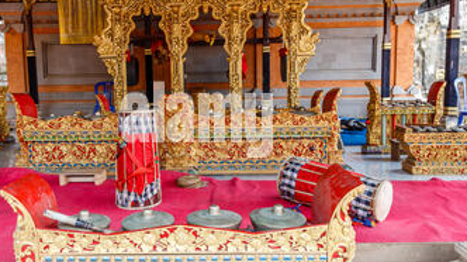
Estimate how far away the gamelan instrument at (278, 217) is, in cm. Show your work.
Edges: (249, 220), (304, 215)
Physical size ~ 30.2 cm
Apparent size = sqrt((304 - 249)**2 + (220 - 215)**2) = 55 px
Focal length ~ 400 px
Depth = focal length * physical size / apparent size = 400 * 30.2 / 55 = 219.6 cm
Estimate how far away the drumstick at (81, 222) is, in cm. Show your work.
Edges: (43, 213), (108, 233)
Physical size ~ 36.9 cm
Apparent size = sqrt((108 - 43)**2 + (233 - 213)**2) = 68 px
Depth = focal length * physical size / apparent size = 400 * 36.9 / 68 = 217.1 cm
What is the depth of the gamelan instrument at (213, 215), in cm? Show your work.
Edges: (187, 215), (241, 220)
Physical size ~ 30.6 cm
Apparent size = sqrt((241 - 187)**2 + (220 - 215)**2) = 54 px
Depth = focal length * physical size / apparent size = 400 * 30.6 / 54 = 226.7 cm
